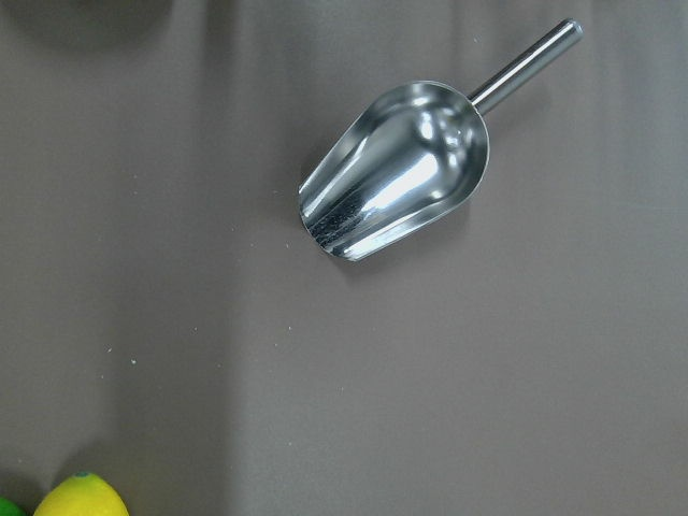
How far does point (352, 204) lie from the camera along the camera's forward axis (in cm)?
37.0

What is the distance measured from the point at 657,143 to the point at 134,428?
0.47 meters

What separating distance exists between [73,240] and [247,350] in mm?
154

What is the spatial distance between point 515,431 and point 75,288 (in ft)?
1.16

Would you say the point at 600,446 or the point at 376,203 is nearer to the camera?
the point at 376,203

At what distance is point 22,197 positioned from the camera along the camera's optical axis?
37.1cm

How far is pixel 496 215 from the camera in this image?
0.40m

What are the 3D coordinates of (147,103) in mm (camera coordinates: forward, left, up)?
(381, 151, 117)

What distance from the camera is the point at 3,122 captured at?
0.37 metres

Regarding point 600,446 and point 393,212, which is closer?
point 393,212

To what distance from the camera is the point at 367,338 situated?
385 mm

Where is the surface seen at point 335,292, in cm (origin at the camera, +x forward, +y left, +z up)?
(38.5, 0.7, -2.8)

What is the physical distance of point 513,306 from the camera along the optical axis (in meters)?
0.40

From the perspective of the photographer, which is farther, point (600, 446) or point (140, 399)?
point (600, 446)

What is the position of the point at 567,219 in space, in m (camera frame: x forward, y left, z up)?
(0.402, -0.179, 0.030)

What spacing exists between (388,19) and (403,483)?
0.36 m

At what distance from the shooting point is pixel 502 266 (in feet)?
1.30

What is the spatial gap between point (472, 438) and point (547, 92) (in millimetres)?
284

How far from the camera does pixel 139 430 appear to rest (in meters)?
0.37

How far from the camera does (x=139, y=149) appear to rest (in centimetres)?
37.9

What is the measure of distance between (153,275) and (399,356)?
198 mm
